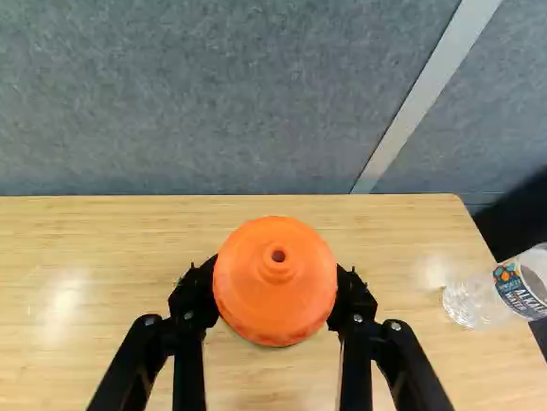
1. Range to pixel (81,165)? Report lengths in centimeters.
About 35.2 centimeters from the camera.
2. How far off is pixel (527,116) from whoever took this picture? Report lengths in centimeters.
33.1 centimeters from the camera.
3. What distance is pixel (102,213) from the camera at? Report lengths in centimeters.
It's about 35.6 centimeters away.
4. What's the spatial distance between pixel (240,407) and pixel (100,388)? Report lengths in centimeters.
Roughly 21.8 centimeters in a straight line.
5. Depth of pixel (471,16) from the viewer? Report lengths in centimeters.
Its depth is about 22.8 centimeters.
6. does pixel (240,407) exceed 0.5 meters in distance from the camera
nope
